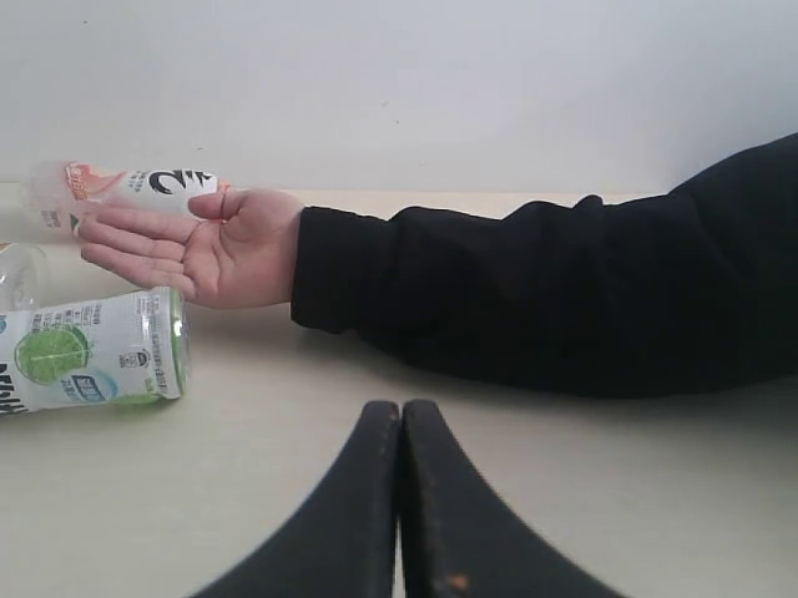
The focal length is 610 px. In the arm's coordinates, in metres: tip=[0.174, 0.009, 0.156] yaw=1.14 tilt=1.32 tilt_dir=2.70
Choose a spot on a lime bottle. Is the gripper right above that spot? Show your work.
Lime bottle: at (87, 351)
Spot straight below the gripper: below the image
Gap right in the image ≈ -0.165 m
Gap up in the image ≈ 0.183 m
Image right, in the arm's axes = (cos(yaw), sin(yaw)) = (cos(1.14), sin(1.14)) = (0.418, 0.909)
Image up, in the arm's axes = (-sin(yaw), cos(yaw)) = (-0.909, 0.418)
Move = gap right × image right + gap up × image up = -0.165 × (0.418, 0.909) + 0.183 × (-0.909, 0.418) = (-0.235, -0.073) m
Goal = tip + move = (0.174, 0.009) + (-0.235, -0.073) = (-0.061, -0.064) m
Length of the move = √((-0.235)² + (-0.073)²) = 0.246 m
Lined up (within 0.02 m)? 0.246 ≥ 0.02, so no
